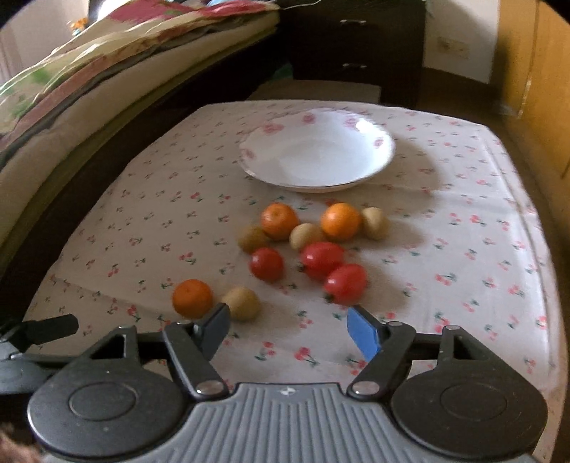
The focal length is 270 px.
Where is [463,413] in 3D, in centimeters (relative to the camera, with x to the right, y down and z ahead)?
(3.8, 3.7, 4.0)

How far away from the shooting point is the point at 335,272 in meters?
0.197

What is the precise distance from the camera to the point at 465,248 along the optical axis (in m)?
0.217

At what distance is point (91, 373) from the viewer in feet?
0.163

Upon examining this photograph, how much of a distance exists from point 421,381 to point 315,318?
148 millimetres

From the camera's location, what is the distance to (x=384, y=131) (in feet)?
0.957

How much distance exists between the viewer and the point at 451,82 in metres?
1.005

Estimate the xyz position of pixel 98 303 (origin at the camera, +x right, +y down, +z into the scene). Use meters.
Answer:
(-0.199, 0.060, 0.222)

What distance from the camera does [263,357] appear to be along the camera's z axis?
18.5cm

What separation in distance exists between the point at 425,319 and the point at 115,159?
477 millimetres

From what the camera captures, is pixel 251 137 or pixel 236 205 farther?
pixel 251 137

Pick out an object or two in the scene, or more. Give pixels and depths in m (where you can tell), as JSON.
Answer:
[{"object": "white flowered bowl", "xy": [378, 157]}, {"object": "brown fruit", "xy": [241, 303], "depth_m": 0.193}, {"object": "tomato", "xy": [345, 284], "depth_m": 0.191}]

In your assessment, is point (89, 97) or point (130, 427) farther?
point (89, 97)

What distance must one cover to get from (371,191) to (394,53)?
2.970 feet

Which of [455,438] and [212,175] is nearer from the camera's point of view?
[455,438]

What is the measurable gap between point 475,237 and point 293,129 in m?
0.273

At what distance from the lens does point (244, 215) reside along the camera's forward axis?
276 mm

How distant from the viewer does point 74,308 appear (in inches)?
8.60
